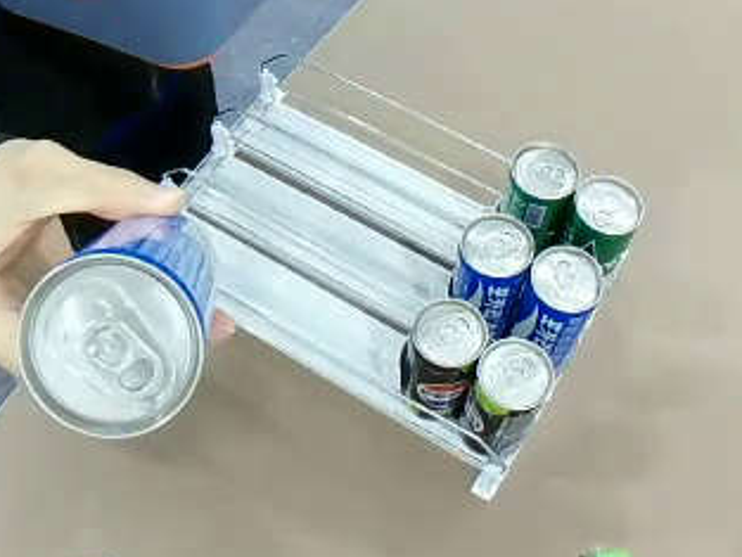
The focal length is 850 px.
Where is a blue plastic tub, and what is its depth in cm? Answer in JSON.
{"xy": [167, 3], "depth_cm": 43.3}
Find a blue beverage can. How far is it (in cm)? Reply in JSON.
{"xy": [563, 295], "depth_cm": 56.3}
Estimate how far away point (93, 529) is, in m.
0.63
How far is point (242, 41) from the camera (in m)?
2.06
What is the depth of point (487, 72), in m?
0.83
